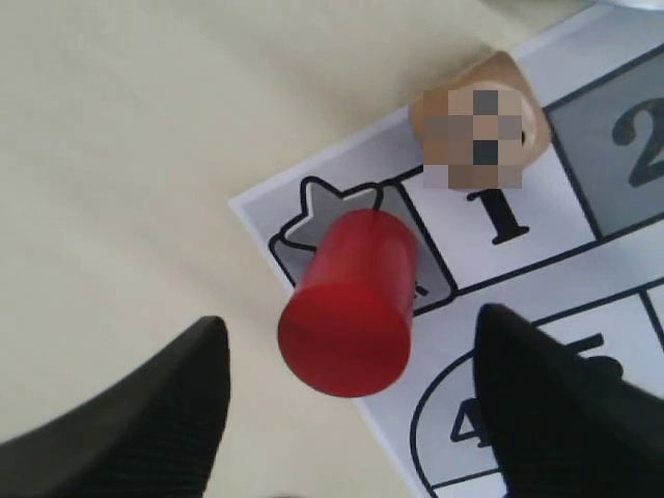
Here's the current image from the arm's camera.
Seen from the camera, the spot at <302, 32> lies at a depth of 6 inches.
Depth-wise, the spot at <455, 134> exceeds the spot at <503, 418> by 1 inch.
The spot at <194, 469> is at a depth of 4 inches.
